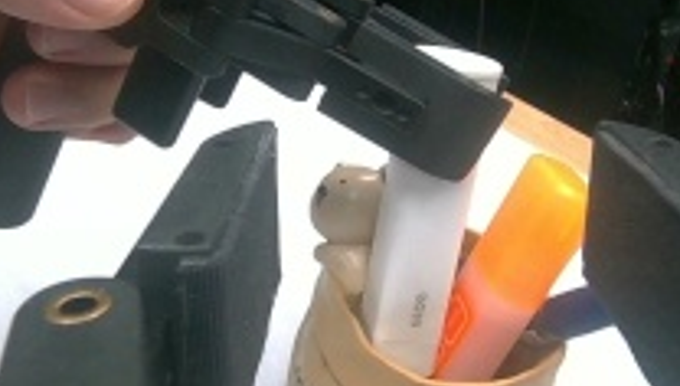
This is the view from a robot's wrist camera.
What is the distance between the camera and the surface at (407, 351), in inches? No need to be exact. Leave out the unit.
8
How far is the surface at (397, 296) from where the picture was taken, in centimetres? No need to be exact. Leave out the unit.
19
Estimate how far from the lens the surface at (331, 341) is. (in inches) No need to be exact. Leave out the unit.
8
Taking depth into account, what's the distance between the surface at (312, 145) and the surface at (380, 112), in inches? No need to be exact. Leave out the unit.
11
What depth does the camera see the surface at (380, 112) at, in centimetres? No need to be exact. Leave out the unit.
16
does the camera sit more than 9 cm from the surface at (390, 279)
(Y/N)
Y
